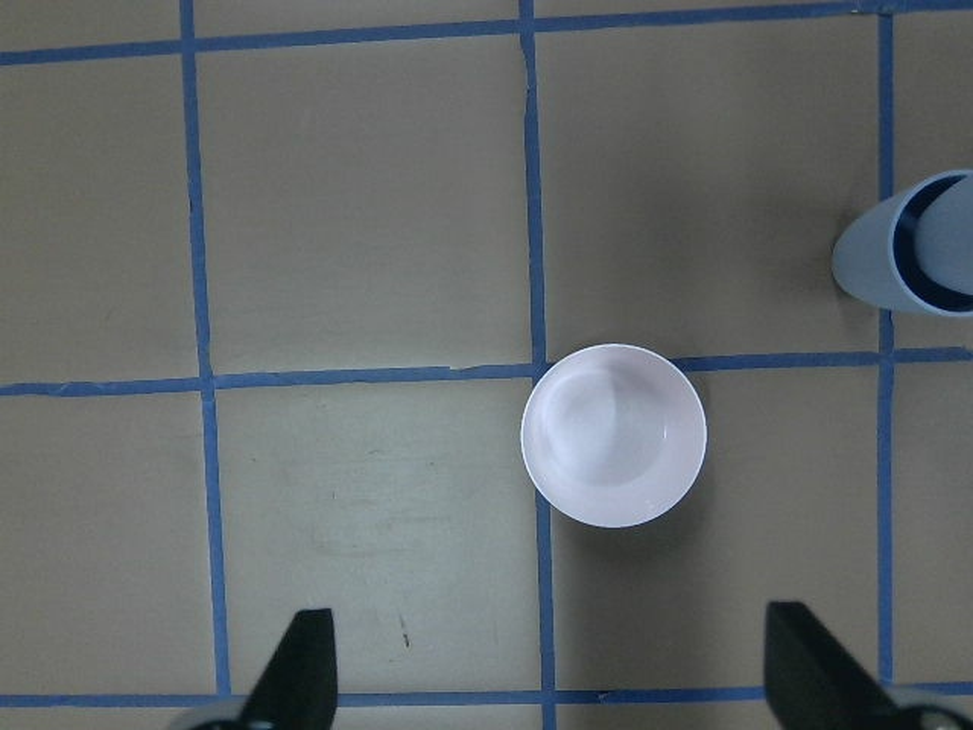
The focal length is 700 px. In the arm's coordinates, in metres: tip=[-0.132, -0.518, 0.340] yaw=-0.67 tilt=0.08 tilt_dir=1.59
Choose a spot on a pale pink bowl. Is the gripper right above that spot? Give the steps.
Pale pink bowl: at (611, 435)
Where the gripper would land: (532, 428)
Gap right in the picture ≈ 0.057 m
Gap up in the picture ≈ -0.007 m
Picture right, in the arm's axes = (cos(yaw), sin(yaw)) = (cos(-0.67), sin(-0.67)) = (0.784, -0.621)
Picture up, in the arm's axes = (-sin(yaw), cos(yaw)) = (0.621, 0.784)
Move = gap right × picture right + gap up × picture up = 0.057 × (0.784, -0.621) + (-0.007) × (0.621, 0.784) = (0.040, -0.041) m
Goal = tip + move = (-0.132, -0.518) + (0.040, -0.041) = (-0.092, -0.559) m
Distance to move = √(0.040² + (-0.041)²) = 0.057 m
Lined up (within 0.02 m)? 0.057 ≥ 0.02, so no
